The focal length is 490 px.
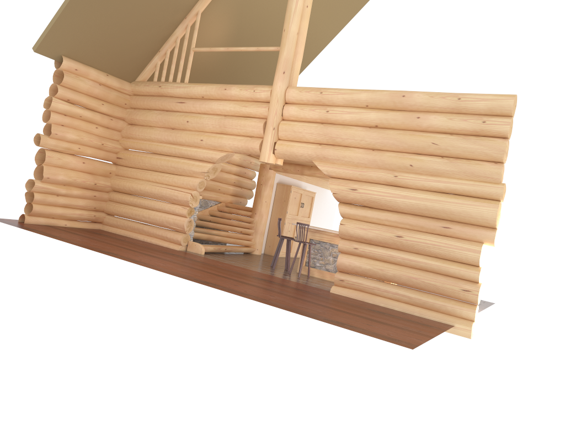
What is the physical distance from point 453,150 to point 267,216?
743 cm

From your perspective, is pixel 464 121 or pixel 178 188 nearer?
pixel 464 121

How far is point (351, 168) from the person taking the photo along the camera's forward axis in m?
10.7

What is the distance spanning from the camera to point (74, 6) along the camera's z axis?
11675 millimetres

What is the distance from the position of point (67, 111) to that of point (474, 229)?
406 inches

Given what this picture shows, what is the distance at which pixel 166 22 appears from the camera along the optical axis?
13480 mm

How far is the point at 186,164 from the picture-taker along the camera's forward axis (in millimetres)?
13117

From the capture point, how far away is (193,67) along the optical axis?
15.4 metres

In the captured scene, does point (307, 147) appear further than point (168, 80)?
No

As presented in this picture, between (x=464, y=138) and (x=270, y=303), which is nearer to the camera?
(x=270, y=303)

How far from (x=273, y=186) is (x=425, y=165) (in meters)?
6.86

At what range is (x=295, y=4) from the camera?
11658 mm

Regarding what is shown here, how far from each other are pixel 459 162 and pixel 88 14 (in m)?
9.42

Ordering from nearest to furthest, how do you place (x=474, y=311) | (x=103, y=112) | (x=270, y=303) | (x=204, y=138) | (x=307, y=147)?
(x=270, y=303) < (x=474, y=311) < (x=307, y=147) < (x=204, y=138) < (x=103, y=112)

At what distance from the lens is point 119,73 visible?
13.9 m

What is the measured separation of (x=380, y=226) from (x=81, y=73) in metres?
8.79

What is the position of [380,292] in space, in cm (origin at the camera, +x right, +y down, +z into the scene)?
(201, 166, 1005)

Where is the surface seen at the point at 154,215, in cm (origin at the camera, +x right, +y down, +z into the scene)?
(-351, 10, 1339)

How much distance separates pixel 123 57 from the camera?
13597 mm

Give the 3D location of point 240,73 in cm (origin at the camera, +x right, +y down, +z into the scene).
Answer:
(-144, -475, 1675)

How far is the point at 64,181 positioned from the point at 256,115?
5.49m

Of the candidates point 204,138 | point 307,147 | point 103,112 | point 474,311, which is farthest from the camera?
point 103,112

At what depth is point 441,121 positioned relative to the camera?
982 cm
